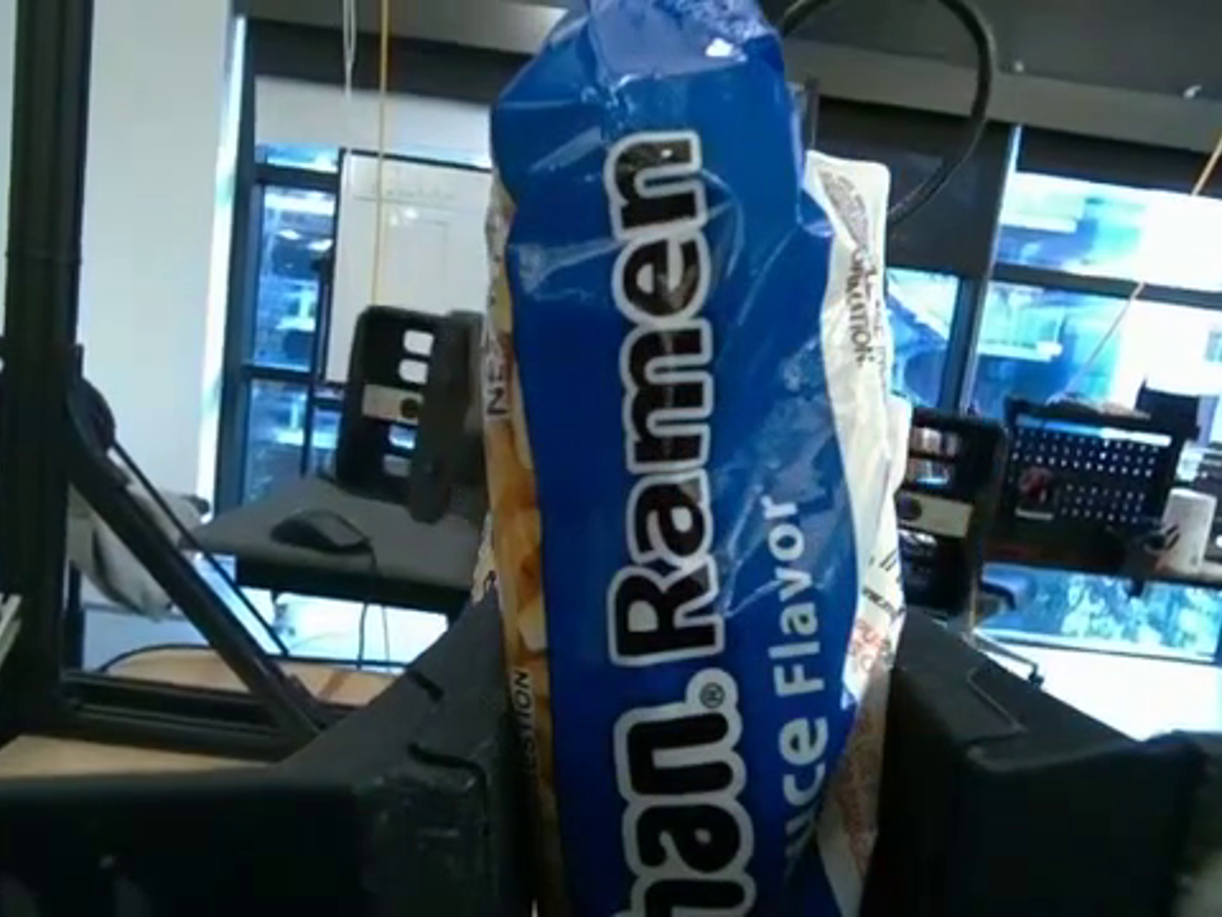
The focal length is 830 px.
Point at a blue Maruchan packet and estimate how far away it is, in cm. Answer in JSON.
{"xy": [691, 436], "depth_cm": 6.6}
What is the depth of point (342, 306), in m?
3.28
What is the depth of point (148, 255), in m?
3.25
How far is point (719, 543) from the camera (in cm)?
6.6
